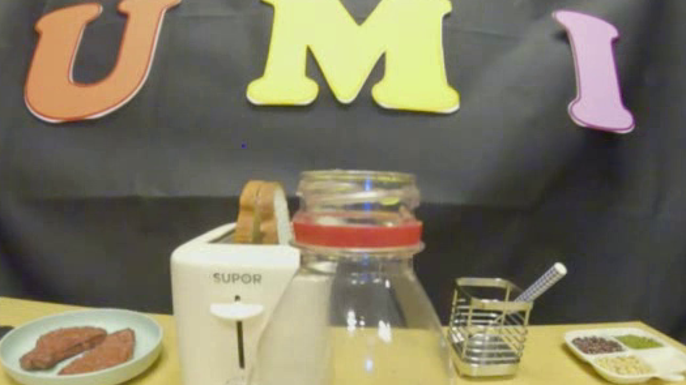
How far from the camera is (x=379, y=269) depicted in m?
0.096

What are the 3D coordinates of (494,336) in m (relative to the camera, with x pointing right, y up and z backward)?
(0.149, -0.155, -0.377)

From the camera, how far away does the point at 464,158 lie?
0.654 meters

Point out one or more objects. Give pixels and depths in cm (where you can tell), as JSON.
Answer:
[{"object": "wire holder", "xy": [489, 326]}, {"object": "clear glass bottle", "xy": [350, 368]}, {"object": "white divided dish", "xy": [631, 355], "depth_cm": 38.5}, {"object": "white toaster", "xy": [217, 328], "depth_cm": 25.6}, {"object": "pale green plate", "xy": [80, 353]}]

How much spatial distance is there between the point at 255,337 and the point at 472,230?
469 millimetres

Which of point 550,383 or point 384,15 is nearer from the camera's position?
point 550,383

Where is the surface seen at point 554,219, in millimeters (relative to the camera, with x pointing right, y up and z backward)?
(357, -39, -665)

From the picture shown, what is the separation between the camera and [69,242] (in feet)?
2.015

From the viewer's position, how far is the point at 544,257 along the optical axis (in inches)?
25.93

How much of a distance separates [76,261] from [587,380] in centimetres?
75.5

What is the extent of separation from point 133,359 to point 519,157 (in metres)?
0.634

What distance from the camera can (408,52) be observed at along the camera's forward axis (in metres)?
0.678

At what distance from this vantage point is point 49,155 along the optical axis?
0.627m

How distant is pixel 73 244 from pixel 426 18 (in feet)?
2.426

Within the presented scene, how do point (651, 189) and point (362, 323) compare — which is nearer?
point (362, 323)

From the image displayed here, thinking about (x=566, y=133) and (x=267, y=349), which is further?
(x=566, y=133)

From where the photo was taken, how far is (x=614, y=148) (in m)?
0.689

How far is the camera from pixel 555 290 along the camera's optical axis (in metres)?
0.658
